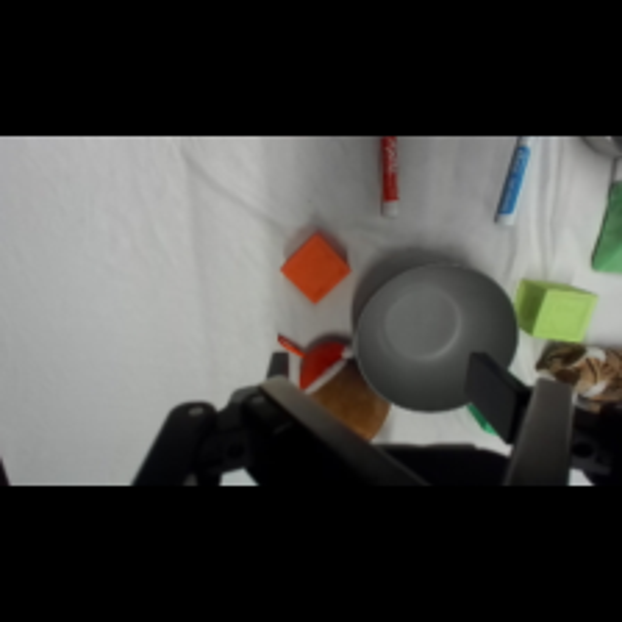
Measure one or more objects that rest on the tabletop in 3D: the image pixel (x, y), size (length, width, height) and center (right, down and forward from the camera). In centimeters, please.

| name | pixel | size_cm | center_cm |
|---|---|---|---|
| light green cube | [551, 312] | [6.5, 6.3, 4.7] | [28.0, -0.3, 39.3] |

